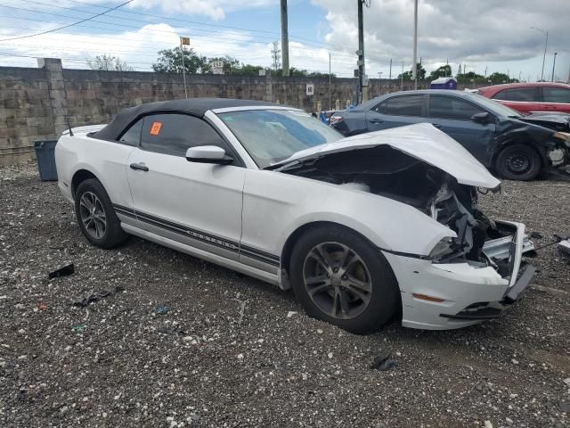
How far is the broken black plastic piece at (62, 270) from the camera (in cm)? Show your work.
Edge pixels: (48, 277), (74, 267)
Physical size: about 24.8 cm
Size in pixels = sqrt((74 - 48)^2 + (277 - 267)^2) = 28 px
Focal length: about 460 px
Depth = focal length * physical size / size in pixels = 460 * 24.8 / 28 = 407.4 cm
